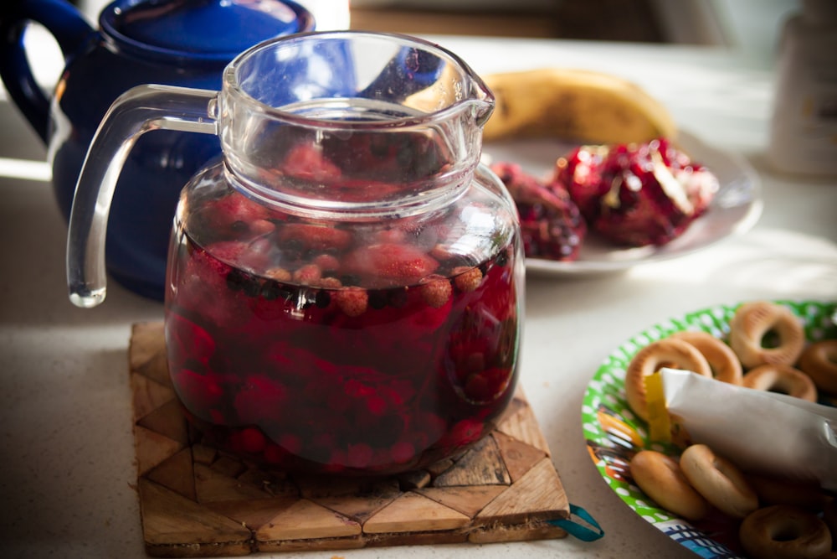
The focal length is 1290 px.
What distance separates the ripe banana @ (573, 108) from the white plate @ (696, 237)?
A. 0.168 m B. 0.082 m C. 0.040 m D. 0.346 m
A. 0.168 m
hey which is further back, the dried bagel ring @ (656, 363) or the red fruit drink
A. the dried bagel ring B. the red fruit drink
A. the dried bagel ring
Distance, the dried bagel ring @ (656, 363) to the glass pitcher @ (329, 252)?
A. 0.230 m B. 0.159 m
B. 0.159 m
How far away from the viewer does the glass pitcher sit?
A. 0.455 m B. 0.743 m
A. 0.455 m
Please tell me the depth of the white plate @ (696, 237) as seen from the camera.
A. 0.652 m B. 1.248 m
A. 0.652 m
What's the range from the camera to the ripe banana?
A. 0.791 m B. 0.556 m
A. 0.791 m
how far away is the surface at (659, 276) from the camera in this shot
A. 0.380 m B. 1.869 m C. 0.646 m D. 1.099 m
C. 0.646 m
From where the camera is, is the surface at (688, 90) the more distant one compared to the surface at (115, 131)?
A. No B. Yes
B. Yes
